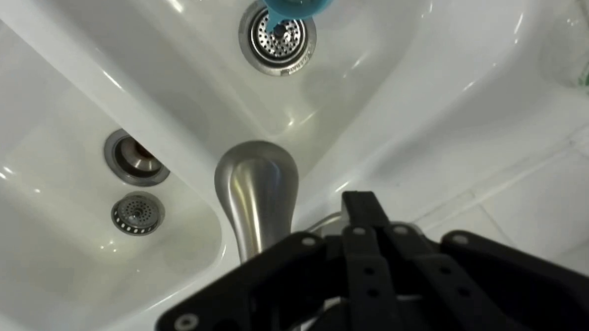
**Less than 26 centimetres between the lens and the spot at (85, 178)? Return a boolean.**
False

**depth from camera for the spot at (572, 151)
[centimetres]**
About 38.4 centimetres.

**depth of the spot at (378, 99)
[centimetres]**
About 49.4 centimetres.

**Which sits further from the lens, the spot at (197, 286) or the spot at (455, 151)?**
The spot at (197, 286).

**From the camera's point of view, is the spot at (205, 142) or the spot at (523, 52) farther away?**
The spot at (205, 142).

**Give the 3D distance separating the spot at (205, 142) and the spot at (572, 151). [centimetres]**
About 41.0 centimetres.

